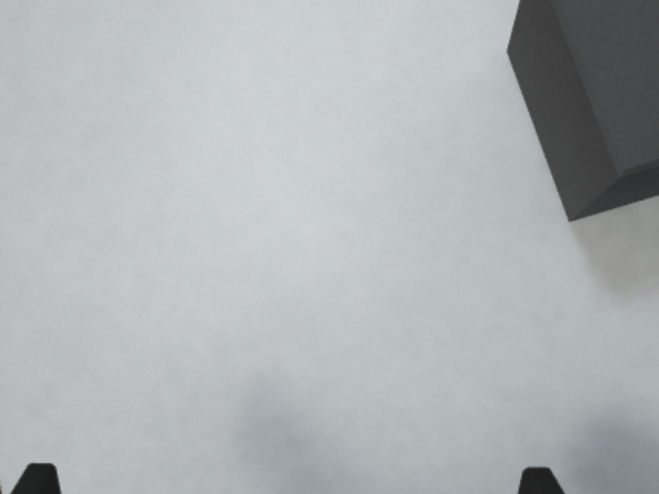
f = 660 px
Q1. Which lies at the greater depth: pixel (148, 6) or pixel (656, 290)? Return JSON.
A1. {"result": "pixel (148, 6)"}

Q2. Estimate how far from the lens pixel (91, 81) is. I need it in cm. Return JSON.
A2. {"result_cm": 16.6}

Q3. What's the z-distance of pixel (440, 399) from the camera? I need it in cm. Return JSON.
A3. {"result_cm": 14.2}

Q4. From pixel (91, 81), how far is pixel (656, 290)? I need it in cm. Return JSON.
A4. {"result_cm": 14.0}

